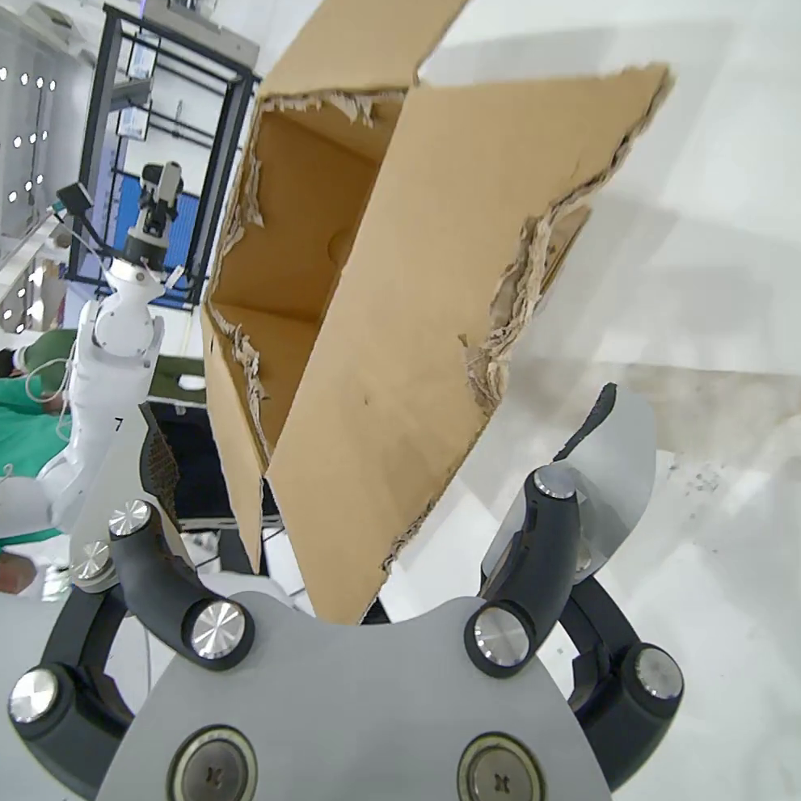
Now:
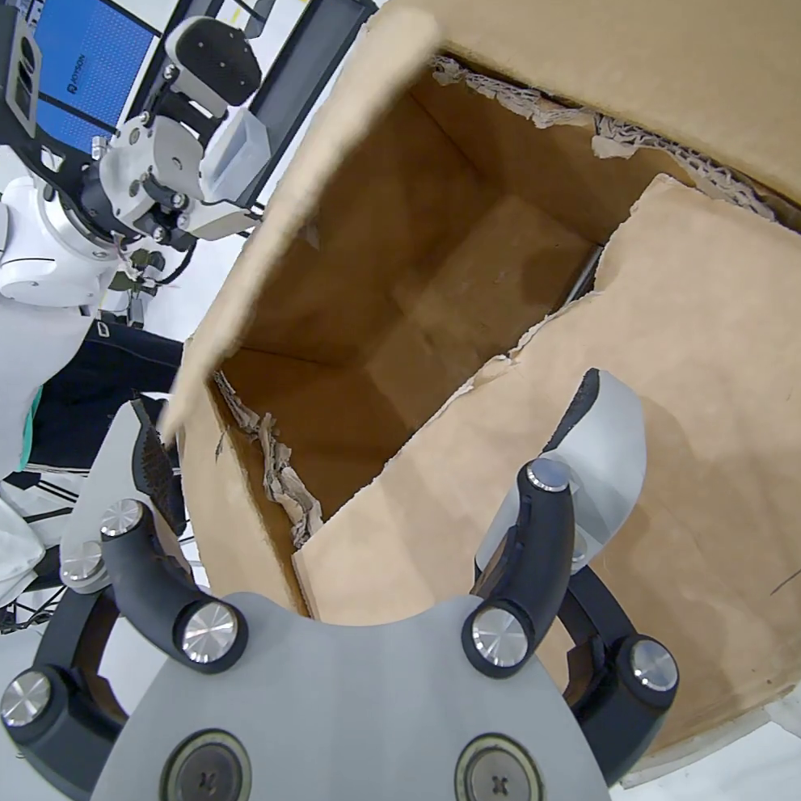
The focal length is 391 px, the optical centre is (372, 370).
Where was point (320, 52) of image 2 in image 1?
hidden
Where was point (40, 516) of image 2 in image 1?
hidden
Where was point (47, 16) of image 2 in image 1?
[122, 210]
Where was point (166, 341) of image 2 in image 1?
hidden
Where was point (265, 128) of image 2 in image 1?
hidden
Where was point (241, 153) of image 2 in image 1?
hidden
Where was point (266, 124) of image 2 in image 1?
hidden
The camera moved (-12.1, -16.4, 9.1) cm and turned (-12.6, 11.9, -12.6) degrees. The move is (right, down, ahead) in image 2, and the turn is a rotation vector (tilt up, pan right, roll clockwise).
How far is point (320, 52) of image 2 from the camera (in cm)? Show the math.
Same point in image 1: hidden, so can't triangulate
Estimated depth ≈ 109.5 cm
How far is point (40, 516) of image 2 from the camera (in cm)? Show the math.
Same point in image 1: hidden, so can't triangulate
Estimated depth ≈ 119.7 cm
